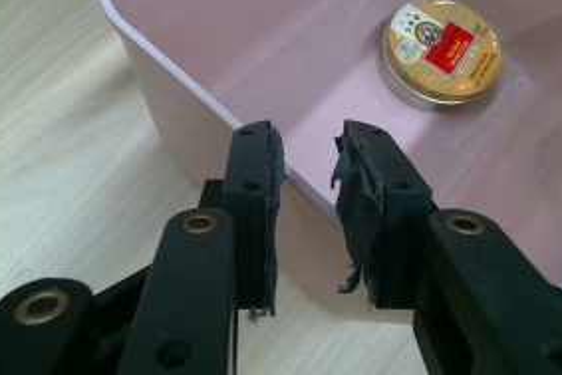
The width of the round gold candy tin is 7 cm.
